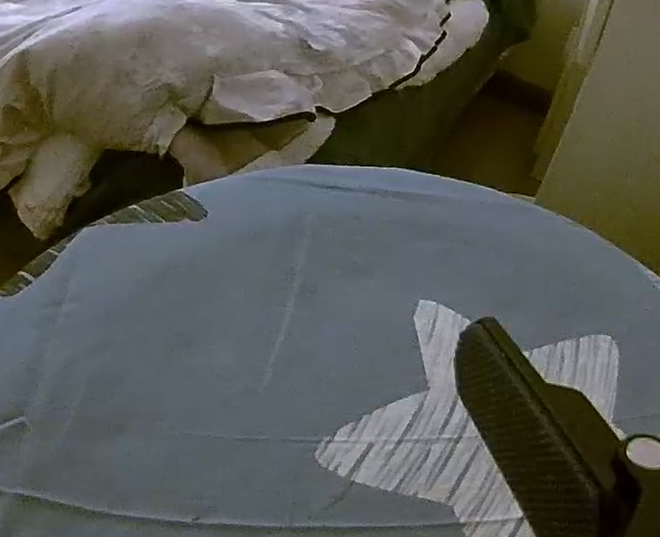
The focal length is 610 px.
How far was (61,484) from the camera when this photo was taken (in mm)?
244

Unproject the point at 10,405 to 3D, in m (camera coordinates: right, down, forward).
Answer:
(-0.149, 0.072, 0.259)

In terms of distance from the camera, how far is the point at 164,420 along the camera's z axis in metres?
0.29

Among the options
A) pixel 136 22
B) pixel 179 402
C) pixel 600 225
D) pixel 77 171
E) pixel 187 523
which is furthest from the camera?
pixel 600 225

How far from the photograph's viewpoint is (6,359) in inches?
10.78

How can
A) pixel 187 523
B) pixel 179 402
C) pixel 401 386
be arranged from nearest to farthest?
pixel 187 523, pixel 179 402, pixel 401 386

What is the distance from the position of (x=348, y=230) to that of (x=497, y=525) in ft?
0.73

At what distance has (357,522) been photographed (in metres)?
0.28

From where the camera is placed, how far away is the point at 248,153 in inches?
25.39

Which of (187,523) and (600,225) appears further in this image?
(600,225)

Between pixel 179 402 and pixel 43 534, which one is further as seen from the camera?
pixel 179 402

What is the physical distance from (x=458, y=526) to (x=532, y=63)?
1883 mm

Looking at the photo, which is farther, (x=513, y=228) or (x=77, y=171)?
(x=77, y=171)

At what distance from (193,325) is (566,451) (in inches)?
10.70

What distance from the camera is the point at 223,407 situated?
30.2 cm

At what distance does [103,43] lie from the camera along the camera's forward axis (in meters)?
0.55

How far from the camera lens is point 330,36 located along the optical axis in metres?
0.82

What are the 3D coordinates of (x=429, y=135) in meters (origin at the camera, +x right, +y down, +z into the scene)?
(0.194, -0.248, 1.138)

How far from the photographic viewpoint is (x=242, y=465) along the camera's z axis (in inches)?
11.11

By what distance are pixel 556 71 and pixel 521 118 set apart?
0.23 m

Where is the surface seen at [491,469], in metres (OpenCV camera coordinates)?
(0.091, 0.111, 0.314)

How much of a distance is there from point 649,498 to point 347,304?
1.005 ft

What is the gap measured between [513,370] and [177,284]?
274 millimetres
